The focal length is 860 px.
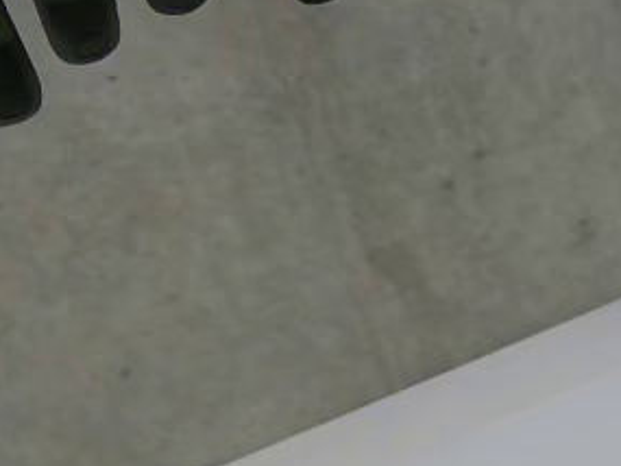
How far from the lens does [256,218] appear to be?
700mm

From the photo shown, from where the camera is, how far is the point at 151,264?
68.0cm

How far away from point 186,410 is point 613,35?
49.7cm

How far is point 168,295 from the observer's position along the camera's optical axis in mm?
683

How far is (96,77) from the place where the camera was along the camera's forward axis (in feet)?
2.21

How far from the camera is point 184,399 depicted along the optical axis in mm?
683

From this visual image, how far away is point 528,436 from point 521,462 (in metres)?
0.04

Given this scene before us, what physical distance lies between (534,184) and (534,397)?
22.1 centimetres

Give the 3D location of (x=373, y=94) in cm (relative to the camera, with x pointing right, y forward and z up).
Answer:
(5.3, 72.3, 11.3)

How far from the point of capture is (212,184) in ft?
2.27

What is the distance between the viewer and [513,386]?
64.2cm

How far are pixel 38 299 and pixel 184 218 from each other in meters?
0.13

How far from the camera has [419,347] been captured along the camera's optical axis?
730 mm

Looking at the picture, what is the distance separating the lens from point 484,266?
743mm

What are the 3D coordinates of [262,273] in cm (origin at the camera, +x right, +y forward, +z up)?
(-3.9, 70.0, -3.4)

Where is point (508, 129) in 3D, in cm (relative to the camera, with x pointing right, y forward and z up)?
(17.2, 75.0, 8.9)

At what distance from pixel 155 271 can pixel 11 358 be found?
12.7 centimetres

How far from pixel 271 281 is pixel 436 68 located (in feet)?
0.75
